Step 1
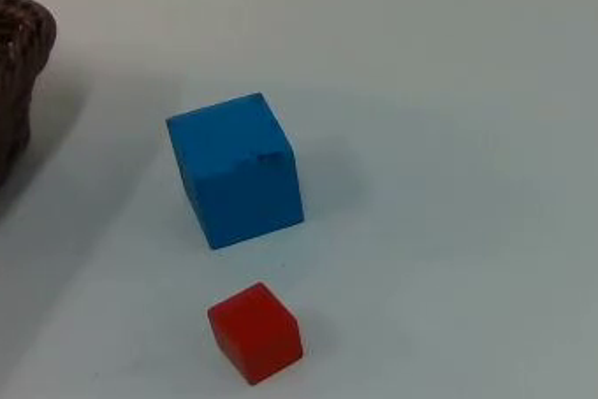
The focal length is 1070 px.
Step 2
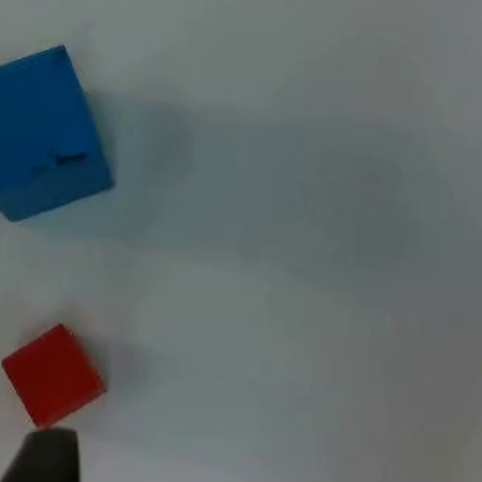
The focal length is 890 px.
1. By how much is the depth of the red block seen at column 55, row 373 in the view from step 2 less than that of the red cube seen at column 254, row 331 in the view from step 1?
0.111 m
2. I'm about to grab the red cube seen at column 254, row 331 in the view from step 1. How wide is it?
0.035 m
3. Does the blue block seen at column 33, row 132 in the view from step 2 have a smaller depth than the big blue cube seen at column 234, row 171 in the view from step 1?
Yes
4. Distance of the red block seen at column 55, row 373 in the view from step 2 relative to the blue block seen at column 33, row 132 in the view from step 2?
0.096 m
